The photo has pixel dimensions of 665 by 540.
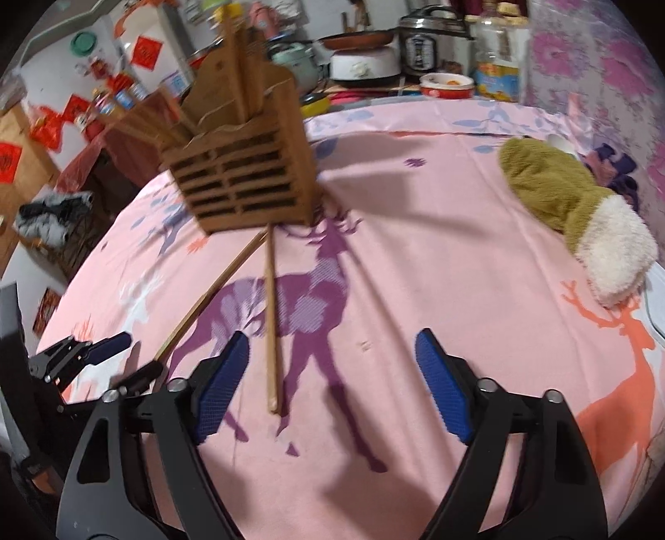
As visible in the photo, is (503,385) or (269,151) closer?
(503,385)

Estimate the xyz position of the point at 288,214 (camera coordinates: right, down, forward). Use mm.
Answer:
(-44, -50, 244)

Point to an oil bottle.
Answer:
(498, 62)

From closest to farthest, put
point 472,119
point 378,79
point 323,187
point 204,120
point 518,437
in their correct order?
point 518,437 → point 204,120 → point 323,187 → point 472,119 → point 378,79

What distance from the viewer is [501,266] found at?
0.165 metres

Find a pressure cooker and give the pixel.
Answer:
[428,42]

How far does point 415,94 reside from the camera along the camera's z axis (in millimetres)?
619

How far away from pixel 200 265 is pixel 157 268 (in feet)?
0.252

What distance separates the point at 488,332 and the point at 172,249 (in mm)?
340

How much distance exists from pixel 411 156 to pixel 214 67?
0.842ft

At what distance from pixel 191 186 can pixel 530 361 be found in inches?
12.96

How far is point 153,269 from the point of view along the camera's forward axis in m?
0.262

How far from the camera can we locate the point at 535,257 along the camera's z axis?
6.33 inches

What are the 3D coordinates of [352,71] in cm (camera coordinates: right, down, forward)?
(5.8, -57.7, 59.7)

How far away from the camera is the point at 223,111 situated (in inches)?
7.91

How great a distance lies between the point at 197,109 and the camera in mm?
218

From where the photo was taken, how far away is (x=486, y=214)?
203 mm

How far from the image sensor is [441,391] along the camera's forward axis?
0.275 ft

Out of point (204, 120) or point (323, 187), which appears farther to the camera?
point (323, 187)
